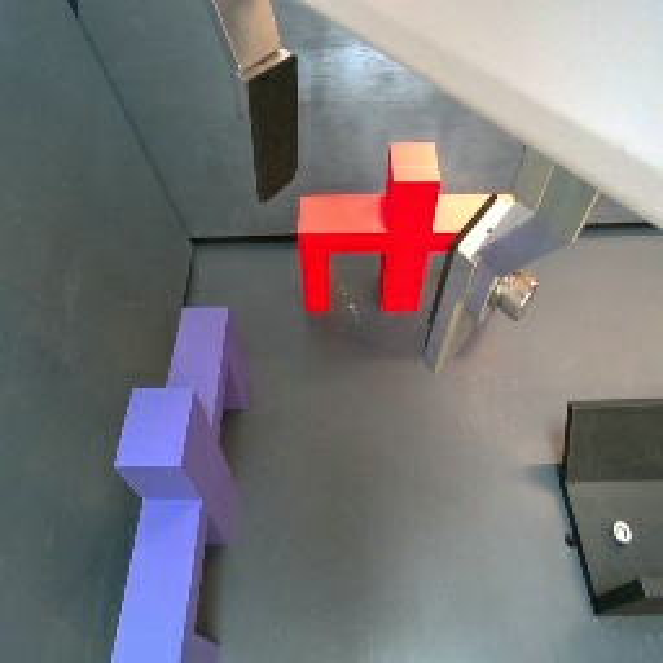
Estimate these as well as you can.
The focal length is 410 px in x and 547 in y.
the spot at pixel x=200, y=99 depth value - 35.3 cm
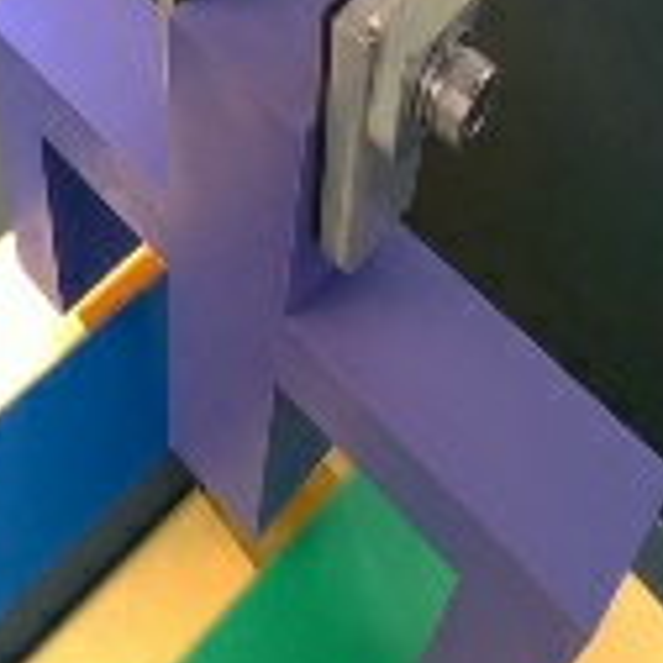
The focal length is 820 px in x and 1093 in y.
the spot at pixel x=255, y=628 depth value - 19.4 cm
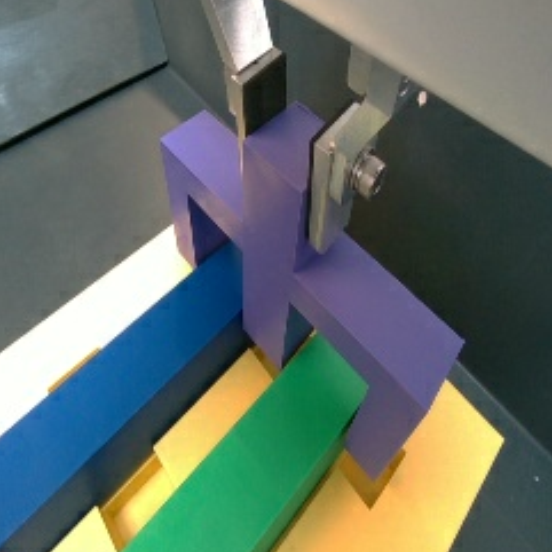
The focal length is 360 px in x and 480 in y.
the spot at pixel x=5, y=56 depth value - 37.5 cm
